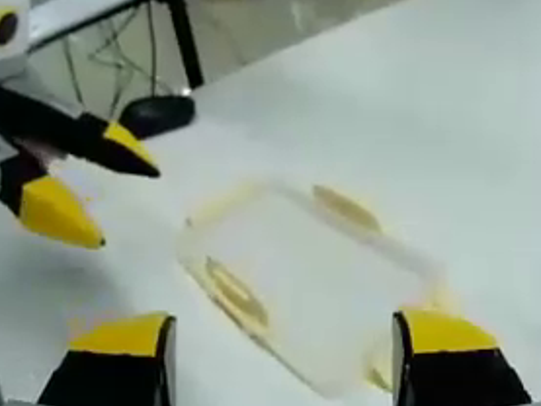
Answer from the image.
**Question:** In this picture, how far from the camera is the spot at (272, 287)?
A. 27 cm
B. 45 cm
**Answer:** A

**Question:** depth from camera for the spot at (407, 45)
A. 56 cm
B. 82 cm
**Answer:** A

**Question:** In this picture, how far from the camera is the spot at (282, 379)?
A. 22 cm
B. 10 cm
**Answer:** A

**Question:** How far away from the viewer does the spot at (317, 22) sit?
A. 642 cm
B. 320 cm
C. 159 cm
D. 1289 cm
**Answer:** B

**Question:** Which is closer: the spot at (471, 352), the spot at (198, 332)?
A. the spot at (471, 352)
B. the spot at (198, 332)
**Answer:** A

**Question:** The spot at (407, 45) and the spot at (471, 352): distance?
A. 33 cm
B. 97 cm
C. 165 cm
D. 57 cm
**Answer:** D

